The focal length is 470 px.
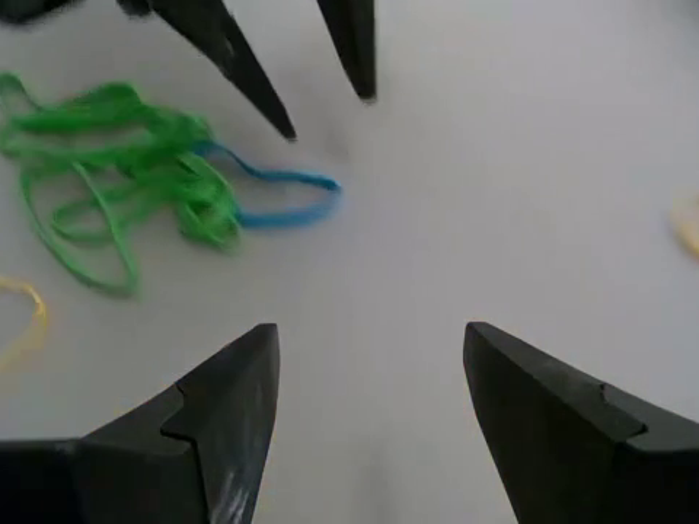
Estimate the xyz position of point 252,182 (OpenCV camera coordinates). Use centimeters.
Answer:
(-4.5, -3.7, 22.0)

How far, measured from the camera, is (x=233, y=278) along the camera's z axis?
0.651ft

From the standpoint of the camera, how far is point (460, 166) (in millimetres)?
235

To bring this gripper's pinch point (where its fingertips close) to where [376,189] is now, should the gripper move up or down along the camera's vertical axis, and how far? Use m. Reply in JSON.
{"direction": "up", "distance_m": 0.053}

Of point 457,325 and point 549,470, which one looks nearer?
point 549,470

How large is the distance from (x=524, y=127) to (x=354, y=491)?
195 millimetres

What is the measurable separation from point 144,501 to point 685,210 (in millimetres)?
271

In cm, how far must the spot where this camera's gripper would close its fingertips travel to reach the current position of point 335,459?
8.2

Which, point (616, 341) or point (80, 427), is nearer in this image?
point (80, 427)

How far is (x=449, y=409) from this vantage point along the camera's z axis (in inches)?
7.24

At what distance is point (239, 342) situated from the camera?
0.299ft

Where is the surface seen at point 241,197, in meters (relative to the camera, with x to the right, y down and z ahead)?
(-0.050, -0.030, 0.216)

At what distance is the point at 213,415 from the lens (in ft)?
0.207

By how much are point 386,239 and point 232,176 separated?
7.8 cm

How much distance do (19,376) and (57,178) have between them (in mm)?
90

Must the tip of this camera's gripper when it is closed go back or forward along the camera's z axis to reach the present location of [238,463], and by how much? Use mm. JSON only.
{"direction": "back", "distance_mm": 37}

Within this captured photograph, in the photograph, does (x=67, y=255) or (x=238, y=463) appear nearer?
(x=238, y=463)

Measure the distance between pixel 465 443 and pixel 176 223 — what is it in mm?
149

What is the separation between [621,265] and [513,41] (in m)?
0.145

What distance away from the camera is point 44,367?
0.175 metres

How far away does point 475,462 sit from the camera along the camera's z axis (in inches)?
6.94

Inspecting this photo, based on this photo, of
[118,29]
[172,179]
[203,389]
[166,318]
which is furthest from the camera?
[118,29]

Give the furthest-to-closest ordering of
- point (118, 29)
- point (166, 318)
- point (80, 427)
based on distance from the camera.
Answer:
point (118, 29)
point (166, 318)
point (80, 427)

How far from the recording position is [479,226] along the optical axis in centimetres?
22.2

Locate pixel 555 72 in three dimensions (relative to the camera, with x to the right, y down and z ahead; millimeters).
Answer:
(115, -107, 271)

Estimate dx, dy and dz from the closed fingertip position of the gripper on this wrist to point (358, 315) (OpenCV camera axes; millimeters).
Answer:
(-3, 3, 88)

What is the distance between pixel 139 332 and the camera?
0.605 feet
